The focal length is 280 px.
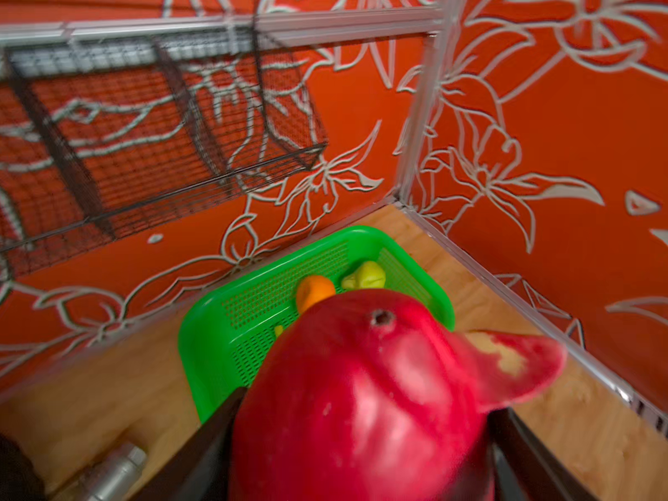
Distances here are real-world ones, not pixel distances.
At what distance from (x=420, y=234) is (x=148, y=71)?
576 mm

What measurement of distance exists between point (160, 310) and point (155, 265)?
101mm

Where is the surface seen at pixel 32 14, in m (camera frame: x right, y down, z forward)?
(-0.271, -0.201, 0.276)

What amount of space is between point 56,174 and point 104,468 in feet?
1.076

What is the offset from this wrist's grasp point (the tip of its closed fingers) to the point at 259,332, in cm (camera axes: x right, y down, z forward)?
(-14.1, 8.9, 42.9)

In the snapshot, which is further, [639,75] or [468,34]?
[468,34]

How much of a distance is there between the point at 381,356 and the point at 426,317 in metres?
0.020

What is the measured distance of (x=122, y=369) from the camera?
488mm

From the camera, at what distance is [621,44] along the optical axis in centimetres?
33.8

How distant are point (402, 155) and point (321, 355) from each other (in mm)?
740

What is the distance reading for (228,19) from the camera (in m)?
0.358

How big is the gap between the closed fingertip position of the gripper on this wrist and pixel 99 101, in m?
0.415

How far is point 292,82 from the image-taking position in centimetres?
45.1

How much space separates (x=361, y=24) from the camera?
45.6 cm

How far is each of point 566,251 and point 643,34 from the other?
1.081ft

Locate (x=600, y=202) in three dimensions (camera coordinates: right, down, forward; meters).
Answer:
(0.450, -0.075, 0.429)

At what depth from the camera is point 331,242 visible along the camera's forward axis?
1.777ft

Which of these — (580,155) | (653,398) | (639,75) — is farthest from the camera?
(653,398)

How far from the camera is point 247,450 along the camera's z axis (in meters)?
0.070

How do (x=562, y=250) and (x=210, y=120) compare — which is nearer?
(x=210, y=120)

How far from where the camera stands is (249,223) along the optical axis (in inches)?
22.36

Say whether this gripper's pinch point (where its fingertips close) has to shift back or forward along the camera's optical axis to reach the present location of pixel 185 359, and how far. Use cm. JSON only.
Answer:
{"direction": "forward", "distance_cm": 30.7}

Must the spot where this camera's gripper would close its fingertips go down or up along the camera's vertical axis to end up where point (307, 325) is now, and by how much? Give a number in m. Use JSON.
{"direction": "up", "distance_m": 0.028}

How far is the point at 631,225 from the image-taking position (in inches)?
16.10

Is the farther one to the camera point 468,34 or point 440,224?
point 440,224

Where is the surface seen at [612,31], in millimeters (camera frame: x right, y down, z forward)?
(382, -281, 341)

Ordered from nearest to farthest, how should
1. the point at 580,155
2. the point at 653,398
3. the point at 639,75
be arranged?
the point at 639,75 < the point at 580,155 < the point at 653,398
